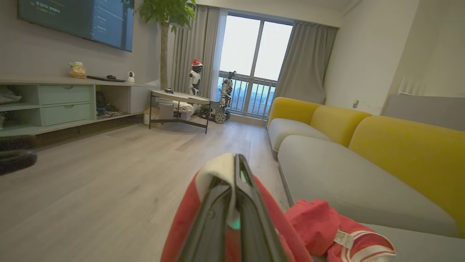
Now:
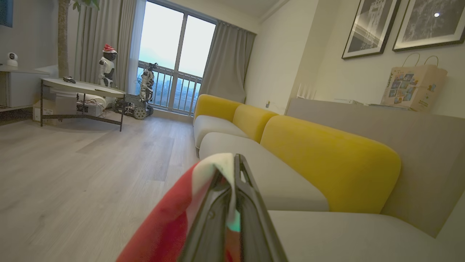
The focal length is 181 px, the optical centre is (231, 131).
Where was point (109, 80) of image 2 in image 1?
[196, 90]
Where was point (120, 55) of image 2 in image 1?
[205, 67]
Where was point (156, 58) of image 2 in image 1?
[234, 66]
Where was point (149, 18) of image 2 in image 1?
[229, 30]
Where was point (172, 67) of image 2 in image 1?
[248, 73]
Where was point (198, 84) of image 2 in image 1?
[272, 88]
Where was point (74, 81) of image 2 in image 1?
[172, 92]
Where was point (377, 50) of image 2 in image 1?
out of view
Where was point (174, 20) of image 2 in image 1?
[251, 28]
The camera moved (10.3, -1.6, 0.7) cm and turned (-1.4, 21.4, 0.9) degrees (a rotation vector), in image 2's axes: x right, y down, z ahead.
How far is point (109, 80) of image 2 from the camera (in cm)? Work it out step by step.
In image 1: (196, 90)
Lens distortion: small
Without the rotation = (196, 90) rotated by (1.4, -21.4, -0.9) degrees = (115, 79)
Shift in x = 115 - 109 = 6 px, too small to triangulate
Estimated depth: about 289.1 cm
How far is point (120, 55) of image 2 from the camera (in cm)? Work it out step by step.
In image 1: (205, 67)
Lens distortion: small
Without the rotation = (205, 67) rotated by (1.4, -21.4, -0.9) degrees = (126, 54)
Shift in x = 126 - 120 = 6 px, too small to triangulate
Estimated depth: about 317.2 cm
